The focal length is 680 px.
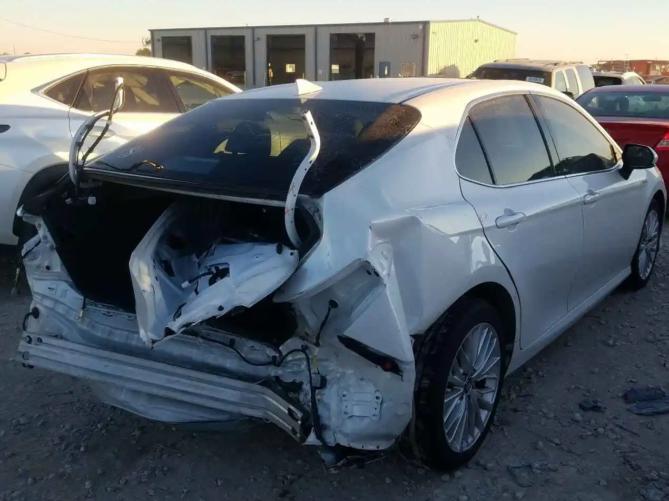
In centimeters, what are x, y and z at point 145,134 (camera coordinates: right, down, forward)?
(-95, -58, 343)

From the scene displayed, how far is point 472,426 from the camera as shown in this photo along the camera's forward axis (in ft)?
9.75

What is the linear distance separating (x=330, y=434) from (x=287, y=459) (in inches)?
29.5

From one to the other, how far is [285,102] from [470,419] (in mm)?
1737

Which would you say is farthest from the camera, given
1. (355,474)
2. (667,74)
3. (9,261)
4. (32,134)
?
(667,74)

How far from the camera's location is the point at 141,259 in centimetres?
268

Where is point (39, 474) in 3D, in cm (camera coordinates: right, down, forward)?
(-128, 98, 295)

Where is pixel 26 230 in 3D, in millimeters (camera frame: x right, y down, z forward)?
(-1968, -129, 4383)

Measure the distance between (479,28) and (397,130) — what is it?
34.8 meters

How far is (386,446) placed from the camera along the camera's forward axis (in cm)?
246

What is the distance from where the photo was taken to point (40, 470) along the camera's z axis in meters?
2.99

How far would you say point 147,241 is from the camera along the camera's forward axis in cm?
278

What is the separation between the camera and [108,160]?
3101mm

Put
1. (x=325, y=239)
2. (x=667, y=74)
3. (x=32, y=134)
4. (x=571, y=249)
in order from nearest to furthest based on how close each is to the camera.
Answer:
(x=325, y=239)
(x=571, y=249)
(x=32, y=134)
(x=667, y=74)

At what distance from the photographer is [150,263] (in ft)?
8.90

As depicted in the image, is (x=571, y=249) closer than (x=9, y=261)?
Yes

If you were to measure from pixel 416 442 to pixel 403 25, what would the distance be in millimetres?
30337

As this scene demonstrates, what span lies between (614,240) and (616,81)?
1425 cm

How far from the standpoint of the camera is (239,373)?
258cm

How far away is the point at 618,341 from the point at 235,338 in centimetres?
286

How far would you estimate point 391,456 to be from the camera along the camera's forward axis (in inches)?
120

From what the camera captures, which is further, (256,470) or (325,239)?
(256,470)

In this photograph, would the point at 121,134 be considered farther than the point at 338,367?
Yes
